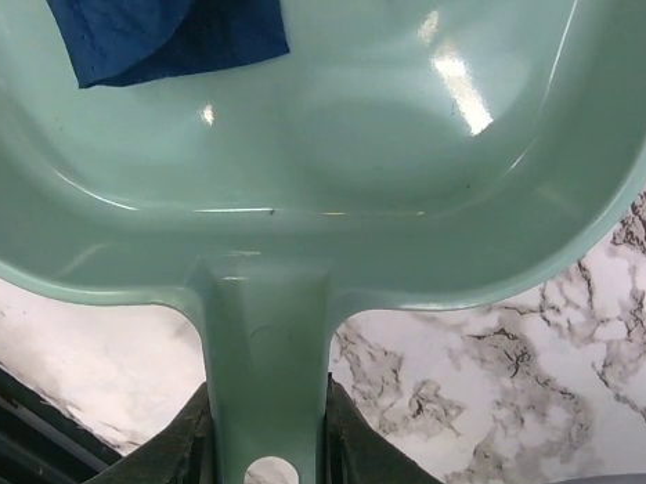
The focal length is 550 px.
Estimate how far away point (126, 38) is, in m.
0.10
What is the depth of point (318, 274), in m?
0.11
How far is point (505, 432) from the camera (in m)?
0.21
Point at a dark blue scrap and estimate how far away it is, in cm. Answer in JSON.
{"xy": [163, 31], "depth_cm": 10.3}
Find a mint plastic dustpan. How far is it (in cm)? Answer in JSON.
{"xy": [336, 155], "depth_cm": 12.5}
